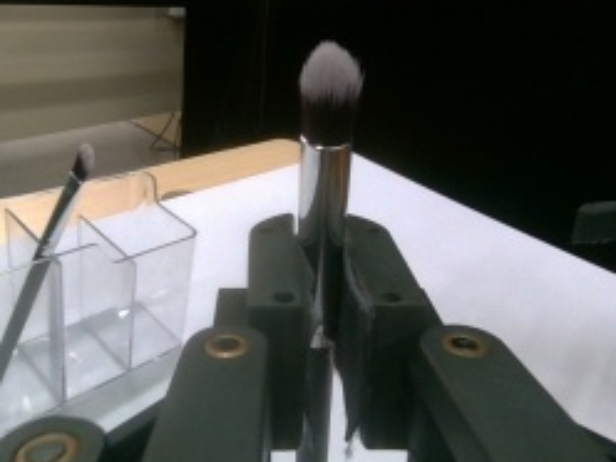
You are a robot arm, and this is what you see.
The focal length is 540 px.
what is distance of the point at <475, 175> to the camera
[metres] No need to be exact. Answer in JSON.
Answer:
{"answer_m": 1.22}
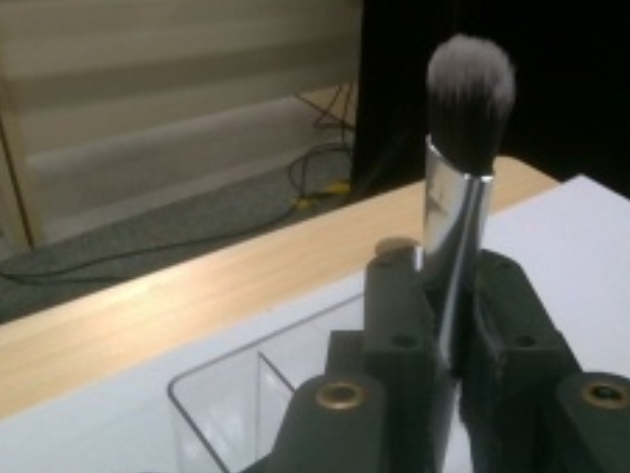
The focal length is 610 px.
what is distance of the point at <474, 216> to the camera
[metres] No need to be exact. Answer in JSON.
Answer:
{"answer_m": 0.08}
